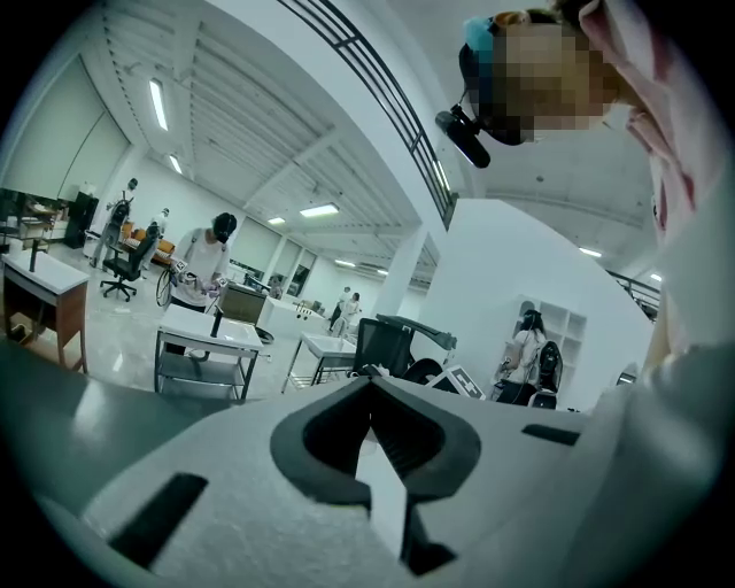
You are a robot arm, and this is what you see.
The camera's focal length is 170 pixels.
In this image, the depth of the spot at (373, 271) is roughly 4.99 m.
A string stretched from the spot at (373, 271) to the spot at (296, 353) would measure 3.60 m.
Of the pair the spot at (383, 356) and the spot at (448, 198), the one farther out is the spot at (448, 198).
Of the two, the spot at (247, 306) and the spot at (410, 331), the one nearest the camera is the spot at (410, 331).
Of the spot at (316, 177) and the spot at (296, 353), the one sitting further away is the spot at (316, 177).
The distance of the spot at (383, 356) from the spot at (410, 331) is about 0.33 m.
